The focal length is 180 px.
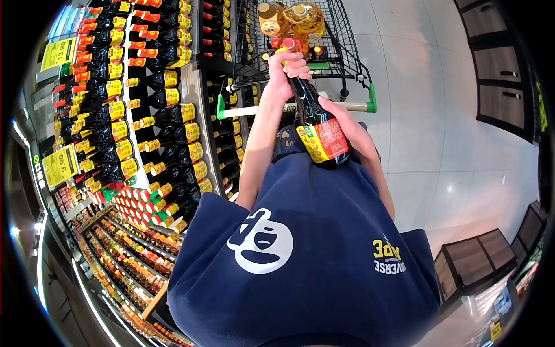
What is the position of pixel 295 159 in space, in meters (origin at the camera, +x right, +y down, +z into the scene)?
(0.028, -0.029, 0.363)

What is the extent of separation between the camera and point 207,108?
2.282 feet

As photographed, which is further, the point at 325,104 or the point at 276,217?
the point at 325,104

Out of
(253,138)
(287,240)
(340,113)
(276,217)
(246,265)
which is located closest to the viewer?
(246,265)

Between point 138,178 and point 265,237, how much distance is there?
31.60 inches

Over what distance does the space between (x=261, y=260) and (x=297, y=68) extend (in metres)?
0.329

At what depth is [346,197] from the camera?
0.285m

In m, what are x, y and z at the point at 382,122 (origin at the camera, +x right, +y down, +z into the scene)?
(0.827, -0.417, 1.251)

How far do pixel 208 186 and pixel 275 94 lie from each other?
22.30 inches

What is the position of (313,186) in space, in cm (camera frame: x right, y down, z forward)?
(5.2, 2.2, 29.3)

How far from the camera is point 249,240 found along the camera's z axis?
0.740 ft

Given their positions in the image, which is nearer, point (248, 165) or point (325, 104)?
point (325, 104)

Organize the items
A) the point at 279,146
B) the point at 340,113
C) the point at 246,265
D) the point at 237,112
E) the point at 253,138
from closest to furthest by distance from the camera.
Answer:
the point at 246,265 < the point at 340,113 < the point at 253,138 < the point at 279,146 < the point at 237,112

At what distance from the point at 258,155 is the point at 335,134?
0.169 m

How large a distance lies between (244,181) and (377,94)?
133.2 cm

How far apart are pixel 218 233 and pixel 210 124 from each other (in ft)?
1.984

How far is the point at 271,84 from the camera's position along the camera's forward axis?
0.331 m

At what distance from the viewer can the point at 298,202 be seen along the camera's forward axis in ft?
0.873

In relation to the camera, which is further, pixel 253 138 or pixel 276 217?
pixel 253 138

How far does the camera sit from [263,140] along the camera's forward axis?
1.252ft

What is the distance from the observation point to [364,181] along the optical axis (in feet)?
1.069

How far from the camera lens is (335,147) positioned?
32.4 cm

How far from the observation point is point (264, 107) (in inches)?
13.99
